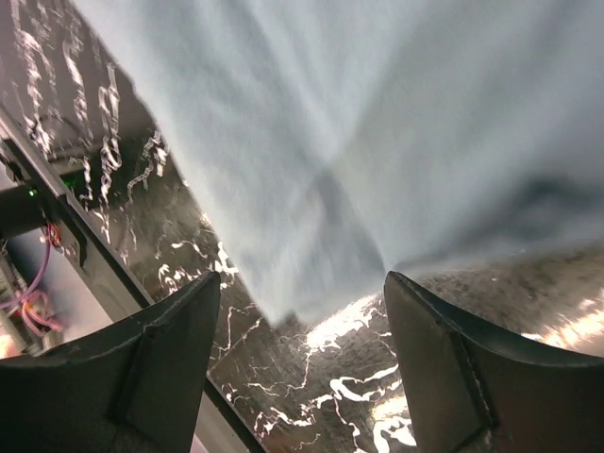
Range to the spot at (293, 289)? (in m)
0.244 meters.

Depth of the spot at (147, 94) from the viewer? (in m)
0.264 meters.

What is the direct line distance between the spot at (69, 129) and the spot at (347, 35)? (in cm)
34.2 centimeters.

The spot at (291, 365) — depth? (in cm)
28.8 centimeters.

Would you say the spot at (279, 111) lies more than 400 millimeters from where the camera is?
No.

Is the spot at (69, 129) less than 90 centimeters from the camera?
Yes.

